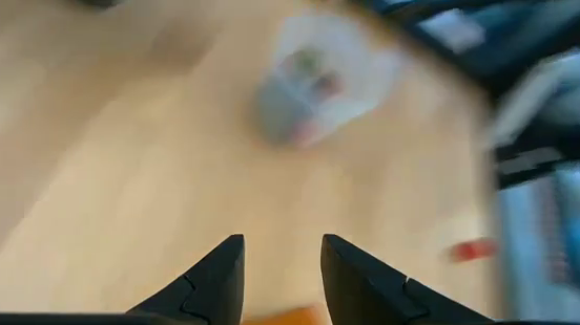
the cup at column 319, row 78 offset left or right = 54 millimeters to the right.
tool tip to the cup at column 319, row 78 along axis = 256 millimeters.
